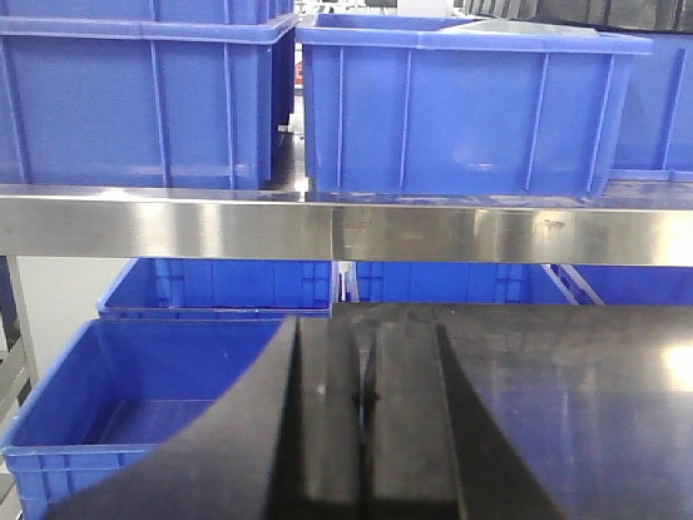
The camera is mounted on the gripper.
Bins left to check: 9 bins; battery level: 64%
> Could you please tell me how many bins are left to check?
There are 9 bins left to check.
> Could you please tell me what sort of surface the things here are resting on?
Shiny metal shelving
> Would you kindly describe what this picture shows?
Several blue bins sit on and below a shiny metal shelf, with dark gripper fingers reaching in from the bottom of the view.
> Pick the nearer of the spot at pixel (67,437) and the spot at pixel (394,113).
The spot at pixel (394,113) sits closer.
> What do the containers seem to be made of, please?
They seem to be made of plastic.
